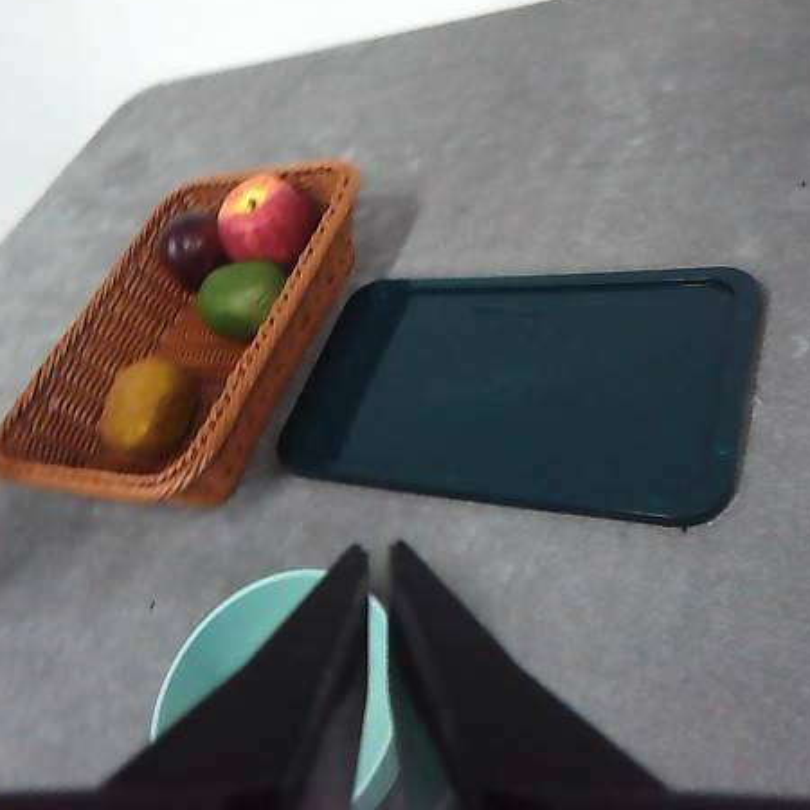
1. For the green fruit near 243,297 to come in line with the fixed gripper, does it have to move right?
(a) Yes (b) No
a
2. Horizontal position check: is the green fruit near 243,297 right or left of the plate near 540,393 in the image?
(a) left (b) right
a
3. What horizontal direction, left or right, takes the plate near 540,393 to the yellow-brown fruit near 148,407 in this picture?
(a) left (b) right
a
